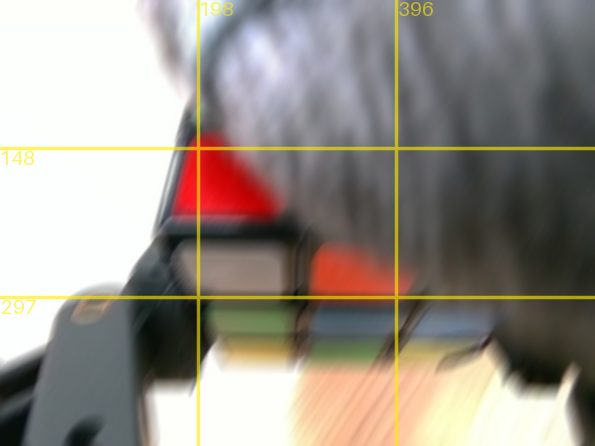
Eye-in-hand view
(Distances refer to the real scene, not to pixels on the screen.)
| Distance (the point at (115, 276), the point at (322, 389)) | 11 cm |
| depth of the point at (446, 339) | 9 cm |
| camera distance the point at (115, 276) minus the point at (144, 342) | 11 cm |
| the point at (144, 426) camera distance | 5 cm |
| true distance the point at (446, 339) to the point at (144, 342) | 6 cm |
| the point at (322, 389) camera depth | 15 cm |
